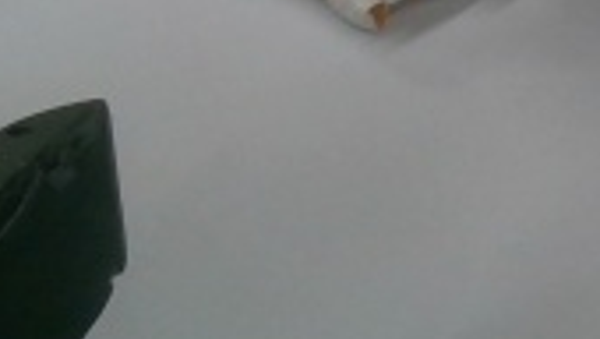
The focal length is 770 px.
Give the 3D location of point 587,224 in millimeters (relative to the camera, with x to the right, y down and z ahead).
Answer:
(66, 13, 172)

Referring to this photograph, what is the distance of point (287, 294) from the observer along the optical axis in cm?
17.5

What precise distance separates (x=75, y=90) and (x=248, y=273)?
3.42 inches

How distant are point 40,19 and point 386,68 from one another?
0.117m

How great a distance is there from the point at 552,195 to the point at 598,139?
22 mm

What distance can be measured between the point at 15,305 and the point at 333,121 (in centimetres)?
13.8

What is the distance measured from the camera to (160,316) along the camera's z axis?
177mm

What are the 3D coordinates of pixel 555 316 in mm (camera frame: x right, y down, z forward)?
(54, 31, 160)

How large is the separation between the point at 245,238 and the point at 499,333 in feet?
0.206

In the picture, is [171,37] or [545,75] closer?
[545,75]

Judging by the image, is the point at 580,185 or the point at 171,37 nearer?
the point at 580,185

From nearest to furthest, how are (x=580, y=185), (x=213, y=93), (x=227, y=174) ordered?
(x=580, y=185), (x=227, y=174), (x=213, y=93)

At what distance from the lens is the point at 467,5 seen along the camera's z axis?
9.02 inches

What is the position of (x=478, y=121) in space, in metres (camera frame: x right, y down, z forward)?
(0.047, -0.013, 0.198)

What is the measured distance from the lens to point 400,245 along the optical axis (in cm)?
17.8

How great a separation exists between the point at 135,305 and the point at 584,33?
0.462 feet

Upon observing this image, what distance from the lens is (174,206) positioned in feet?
0.644

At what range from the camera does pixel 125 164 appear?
8.21 inches

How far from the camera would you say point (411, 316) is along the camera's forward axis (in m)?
0.166

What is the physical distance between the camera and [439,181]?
187mm

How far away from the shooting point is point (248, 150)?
205mm

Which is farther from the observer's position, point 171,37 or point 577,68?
point 171,37

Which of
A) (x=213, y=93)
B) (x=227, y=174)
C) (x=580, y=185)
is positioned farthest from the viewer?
(x=213, y=93)
